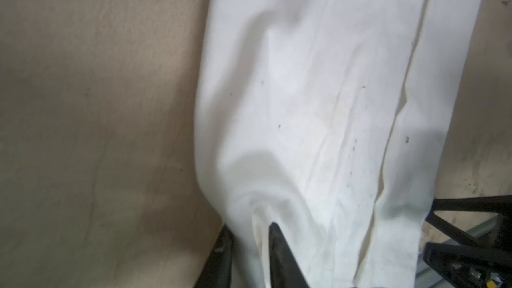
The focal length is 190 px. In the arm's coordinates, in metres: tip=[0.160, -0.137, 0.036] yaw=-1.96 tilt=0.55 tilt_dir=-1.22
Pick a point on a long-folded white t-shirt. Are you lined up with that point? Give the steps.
Long-folded white t-shirt: at (329, 89)
Spot straight below the gripper: (248, 232)
Error right in the image ≈ 0.063 m
Error up in the image ≈ 0.068 m
Image right, in the arm's axes = (cos(yaw), sin(yaw)) = (cos(-1.96), sin(-1.96)) = (-0.379, -0.925)
Image up, in the arm's axes = (-sin(yaw), cos(yaw)) = (0.925, -0.379)
Move = error right × image right + error up × image up = 0.063 × (-0.379, -0.925) + 0.068 × (0.925, -0.379) = (0.039, -0.084) m
Goal = tip + move = (0.160, -0.137) + (0.039, -0.084) = (0.199, -0.221) m
Distance to move = √(0.039² + (-0.084)²) = 0.093 m
Lined up (within 0.02 m)? 0.093 ≥ 0.02, so no
